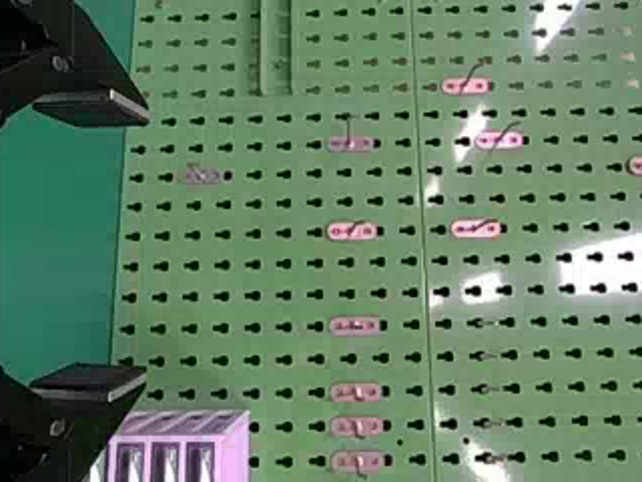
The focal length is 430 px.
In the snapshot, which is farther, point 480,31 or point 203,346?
point 480,31

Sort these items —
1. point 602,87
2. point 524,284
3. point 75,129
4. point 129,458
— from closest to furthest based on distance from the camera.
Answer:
point 129,458 → point 75,129 → point 524,284 → point 602,87

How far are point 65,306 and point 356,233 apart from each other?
1.393ft

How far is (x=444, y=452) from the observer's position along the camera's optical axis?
63.8 centimetres

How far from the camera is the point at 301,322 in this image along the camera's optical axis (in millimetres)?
683

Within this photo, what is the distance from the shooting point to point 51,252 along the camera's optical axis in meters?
0.564

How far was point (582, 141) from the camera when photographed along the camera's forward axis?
72.0 centimetres

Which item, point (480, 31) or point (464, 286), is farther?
point (480, 31)

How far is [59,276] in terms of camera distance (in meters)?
0.577

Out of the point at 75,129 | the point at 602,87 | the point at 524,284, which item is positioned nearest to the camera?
the point at 75,129

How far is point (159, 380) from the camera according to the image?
0.679 meters

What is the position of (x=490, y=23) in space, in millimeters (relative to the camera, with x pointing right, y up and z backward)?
(300, 385, -752)

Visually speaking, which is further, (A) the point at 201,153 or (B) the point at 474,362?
(A) the point at 201,153

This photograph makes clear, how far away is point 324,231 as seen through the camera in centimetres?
70.6

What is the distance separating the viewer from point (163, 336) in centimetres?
69.0

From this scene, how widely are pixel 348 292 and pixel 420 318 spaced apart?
12.2cm

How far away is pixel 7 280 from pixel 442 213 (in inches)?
23.31

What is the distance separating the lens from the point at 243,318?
68.9 centimetres

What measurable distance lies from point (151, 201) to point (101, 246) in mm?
107

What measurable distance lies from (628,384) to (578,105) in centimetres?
46.0

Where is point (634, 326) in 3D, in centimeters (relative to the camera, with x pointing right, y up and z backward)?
(49.2, -13.4, -65.3)

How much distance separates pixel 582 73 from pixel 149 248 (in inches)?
31.18

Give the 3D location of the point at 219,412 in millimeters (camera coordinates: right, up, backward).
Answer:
(-149, -254, -643)
